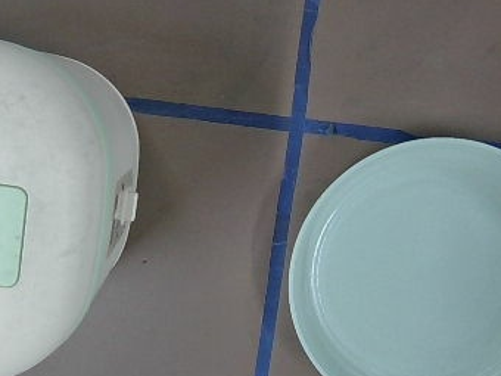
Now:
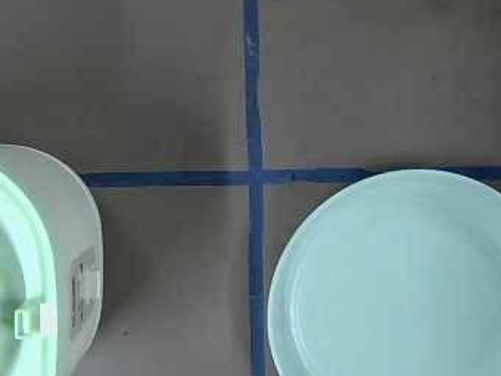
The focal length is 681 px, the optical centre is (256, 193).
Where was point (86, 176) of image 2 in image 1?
[129, 99]
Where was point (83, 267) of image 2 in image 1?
[123, 188]
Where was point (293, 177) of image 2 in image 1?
[335, 130]
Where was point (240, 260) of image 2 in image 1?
[270, 205]
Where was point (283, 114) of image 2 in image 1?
[334, 65]
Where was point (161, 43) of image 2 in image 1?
out of view
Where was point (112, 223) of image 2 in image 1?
[147, 150]
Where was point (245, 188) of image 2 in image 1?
[285, 134]
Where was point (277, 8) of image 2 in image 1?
out of view
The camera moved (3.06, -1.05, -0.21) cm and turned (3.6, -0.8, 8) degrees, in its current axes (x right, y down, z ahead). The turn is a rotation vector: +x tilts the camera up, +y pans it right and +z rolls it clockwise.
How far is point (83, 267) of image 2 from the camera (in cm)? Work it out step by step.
In image 1: (123, 188)
Lens distortion: small
Corrected for the turn = (123, 188) rotated by (-3.6, 0.8, -8) degrees = (136, 249)
Shift in x = 136 - 83 = 53 px
Pixels from centre = 136 - 256 = -120 px
Depth = (focal length * move right - pixels from centre * move ahead) / shift = (681 * 3.06 - (-120) * (-0.21)) / 53 = (2083.86 - 25.2) / 53 = 2058.66 / 53 = 38.8 cm
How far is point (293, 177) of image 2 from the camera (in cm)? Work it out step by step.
In image 1: (335, 130)
Lens distortion: small
Corrected for the turn = (335, 130) rotated by (-3.6, 0.8, -8) degrees = (338, 162)
Shift in x = 338 - 293 = 45 px
Pixels from centre = 338 - 256 = 82 px
Depth = (focal length * move right - pixels from centre * move ahead) / shift = (681 * 3.06 - 82 * (-0.21)) / 45 = (2083.86 - (-17.22)) / 45 = 2101.08 / 45 = 46.7 cm
